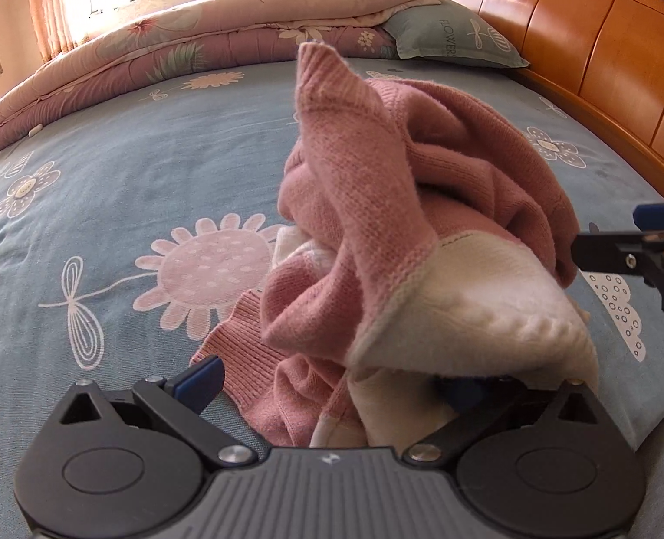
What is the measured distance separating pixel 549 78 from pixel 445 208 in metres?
0.961

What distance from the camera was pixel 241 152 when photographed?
0.383 metres

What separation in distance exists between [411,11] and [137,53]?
0.775 meters

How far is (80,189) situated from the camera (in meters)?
0.337

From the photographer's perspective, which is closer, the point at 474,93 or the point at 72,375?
the point at 72,375

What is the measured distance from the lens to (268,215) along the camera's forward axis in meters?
0.296

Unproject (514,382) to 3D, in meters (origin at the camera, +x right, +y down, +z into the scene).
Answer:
(0.059, 0.036, 0.087)

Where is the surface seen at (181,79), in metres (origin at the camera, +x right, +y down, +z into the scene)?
(-0.385, -0.494, 0.664)

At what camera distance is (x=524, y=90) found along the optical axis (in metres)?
0.707

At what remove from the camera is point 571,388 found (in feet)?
0.239

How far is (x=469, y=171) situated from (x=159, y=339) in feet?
0.736

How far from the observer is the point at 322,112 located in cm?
8.9

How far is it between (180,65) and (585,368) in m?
0.960

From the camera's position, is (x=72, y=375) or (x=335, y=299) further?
(x=72, y=375)

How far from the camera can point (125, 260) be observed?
0.255m

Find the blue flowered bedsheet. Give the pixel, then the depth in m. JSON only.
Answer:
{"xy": [117, 172], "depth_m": 0.357}

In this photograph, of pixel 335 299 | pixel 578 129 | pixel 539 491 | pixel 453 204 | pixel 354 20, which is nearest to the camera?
pixel 539 491

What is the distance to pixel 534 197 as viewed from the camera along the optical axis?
0.524ft
